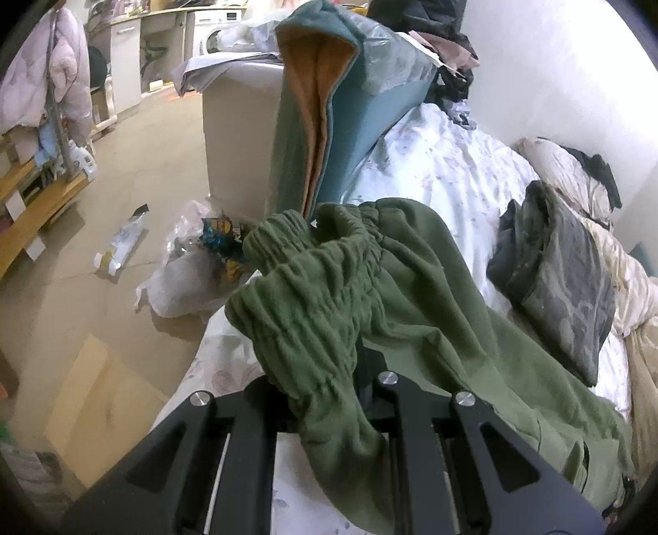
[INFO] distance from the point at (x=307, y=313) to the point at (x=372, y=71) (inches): 6.9
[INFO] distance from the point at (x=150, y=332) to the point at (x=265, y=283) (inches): 27.8
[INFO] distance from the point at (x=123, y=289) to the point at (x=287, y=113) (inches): 30.1
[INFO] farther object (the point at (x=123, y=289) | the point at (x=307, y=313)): point at (x=123, y=289)
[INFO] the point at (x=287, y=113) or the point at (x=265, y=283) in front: point at (x=265, y=283)
